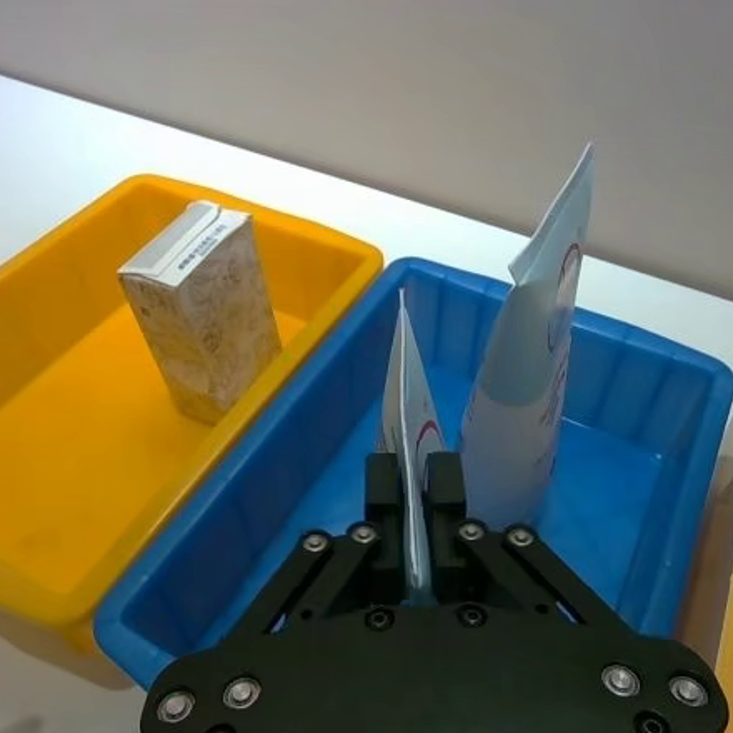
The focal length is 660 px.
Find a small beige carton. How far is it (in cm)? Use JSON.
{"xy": [192, 284], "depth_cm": 28.1}
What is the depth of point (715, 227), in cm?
39.9
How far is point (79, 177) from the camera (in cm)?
51.4
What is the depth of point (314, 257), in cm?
36.1
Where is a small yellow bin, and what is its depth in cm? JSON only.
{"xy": [22, 445], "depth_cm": 34.4}
